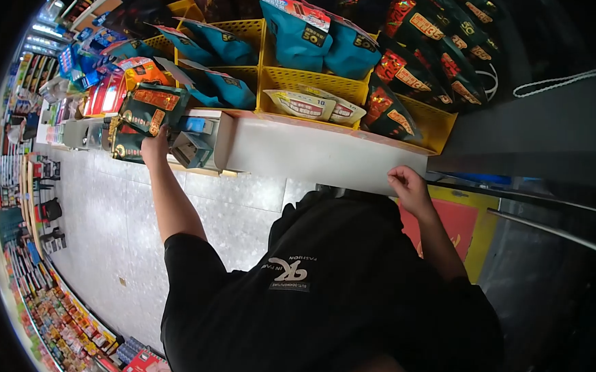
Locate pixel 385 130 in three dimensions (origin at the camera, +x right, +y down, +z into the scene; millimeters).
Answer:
(216, -140, 474)

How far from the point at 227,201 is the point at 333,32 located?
1335 mm

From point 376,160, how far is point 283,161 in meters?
0.269

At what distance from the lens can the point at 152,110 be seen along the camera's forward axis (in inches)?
17.49

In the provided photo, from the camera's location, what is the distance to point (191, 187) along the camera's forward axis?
1.482m

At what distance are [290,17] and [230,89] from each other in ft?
0.701

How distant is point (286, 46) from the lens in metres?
0.351

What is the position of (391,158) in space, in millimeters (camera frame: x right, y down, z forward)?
(271, -81, 564)

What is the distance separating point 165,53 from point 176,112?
0.754 feet

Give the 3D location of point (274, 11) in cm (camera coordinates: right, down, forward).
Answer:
(-4.5, -32.1, 28.1)

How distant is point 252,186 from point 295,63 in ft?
3.592

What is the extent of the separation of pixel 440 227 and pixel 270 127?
1.673ft

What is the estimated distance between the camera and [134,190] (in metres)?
1.479

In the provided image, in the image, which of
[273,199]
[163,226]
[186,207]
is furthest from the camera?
[273,199]

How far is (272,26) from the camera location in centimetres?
33.8

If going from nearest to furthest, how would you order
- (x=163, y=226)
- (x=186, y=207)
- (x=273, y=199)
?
(x=163, y=226) < (x=186, y=207) < (x=273, y=199)

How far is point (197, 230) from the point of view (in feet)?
1.217

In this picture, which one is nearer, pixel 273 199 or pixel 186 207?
pixel 186 207

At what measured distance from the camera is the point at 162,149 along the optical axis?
395mm

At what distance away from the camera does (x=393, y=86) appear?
0.382 m

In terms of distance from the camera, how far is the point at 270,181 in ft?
4.633

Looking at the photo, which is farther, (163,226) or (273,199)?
(273,199)
